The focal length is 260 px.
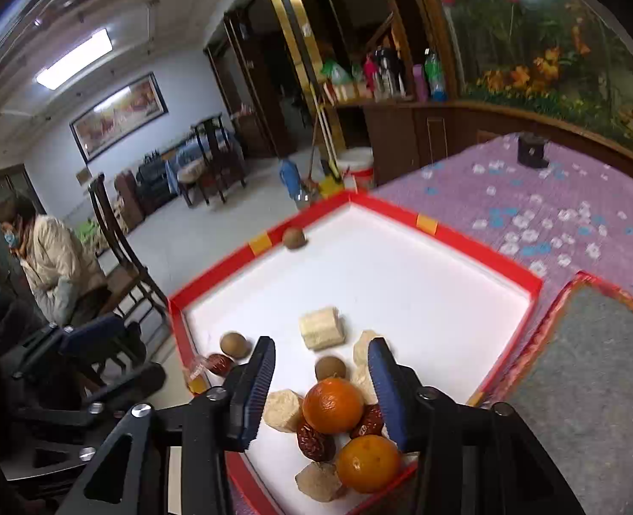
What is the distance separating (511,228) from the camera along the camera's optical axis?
255mm

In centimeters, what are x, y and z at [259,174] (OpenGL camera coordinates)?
(-75.3, 109.6, -330.0)

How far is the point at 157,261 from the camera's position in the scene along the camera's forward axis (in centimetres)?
225.4

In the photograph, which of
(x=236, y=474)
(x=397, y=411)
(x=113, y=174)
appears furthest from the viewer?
(x=113, y=174)

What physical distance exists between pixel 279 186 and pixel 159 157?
2.61 metres

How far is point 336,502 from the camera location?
100 millimetres

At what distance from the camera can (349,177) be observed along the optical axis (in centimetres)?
194.0

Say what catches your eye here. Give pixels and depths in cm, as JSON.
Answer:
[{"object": "small brown ball fruit", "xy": [329, 367], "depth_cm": 15.7}]

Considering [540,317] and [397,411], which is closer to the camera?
[397,411]

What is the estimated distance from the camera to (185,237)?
2450 mm

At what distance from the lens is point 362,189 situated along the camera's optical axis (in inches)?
76.05

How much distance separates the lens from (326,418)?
0.12m

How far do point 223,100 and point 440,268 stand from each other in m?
5.24

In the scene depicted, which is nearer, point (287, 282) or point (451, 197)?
point (287, 282)

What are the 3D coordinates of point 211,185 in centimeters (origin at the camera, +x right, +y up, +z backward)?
(-130.7, 91.2, -303.4)

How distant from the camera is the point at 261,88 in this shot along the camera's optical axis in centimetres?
309.1

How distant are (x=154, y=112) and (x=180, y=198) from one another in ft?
6.16

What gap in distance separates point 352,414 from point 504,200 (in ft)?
1.15
